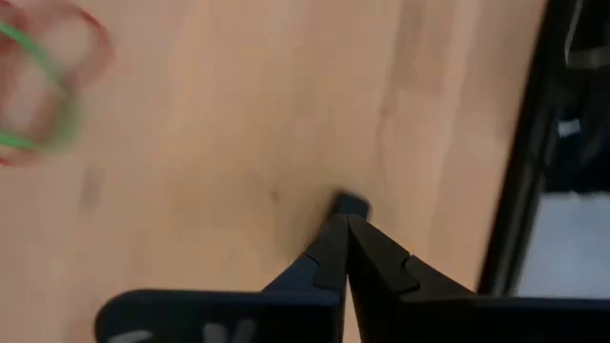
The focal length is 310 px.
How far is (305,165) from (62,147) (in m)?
0.116

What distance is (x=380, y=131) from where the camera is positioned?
175 mm

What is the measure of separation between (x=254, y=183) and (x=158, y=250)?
0.059 m

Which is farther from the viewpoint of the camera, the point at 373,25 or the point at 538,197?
the point at 538,197

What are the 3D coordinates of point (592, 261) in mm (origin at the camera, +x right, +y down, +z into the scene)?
(202, 61, 216)

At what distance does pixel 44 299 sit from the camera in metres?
0.147

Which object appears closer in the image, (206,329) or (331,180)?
(206,329)

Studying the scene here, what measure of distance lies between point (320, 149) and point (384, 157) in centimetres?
3.8

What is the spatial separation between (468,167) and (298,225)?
0.364 ft

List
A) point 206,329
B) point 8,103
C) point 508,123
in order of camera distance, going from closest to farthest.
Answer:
point 206,329, point 8,103, point 508,123

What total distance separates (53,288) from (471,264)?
0.769ft

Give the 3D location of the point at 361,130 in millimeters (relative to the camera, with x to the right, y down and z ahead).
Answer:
(30, -25, 172)

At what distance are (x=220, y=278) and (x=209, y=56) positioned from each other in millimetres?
115

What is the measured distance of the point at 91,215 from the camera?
148 mm

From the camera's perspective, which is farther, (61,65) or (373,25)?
(373,25)

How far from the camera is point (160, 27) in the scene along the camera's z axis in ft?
0.476

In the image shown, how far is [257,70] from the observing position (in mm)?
157

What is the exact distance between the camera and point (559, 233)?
207 millimetres

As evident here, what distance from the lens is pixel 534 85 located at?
190 mm

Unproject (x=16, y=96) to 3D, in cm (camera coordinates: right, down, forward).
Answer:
(-12.9, -3.5, 13.6)

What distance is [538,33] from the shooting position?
0.623 feet

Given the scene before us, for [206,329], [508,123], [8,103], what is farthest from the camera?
[508,123]

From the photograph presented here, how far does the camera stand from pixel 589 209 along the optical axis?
210 millimetres
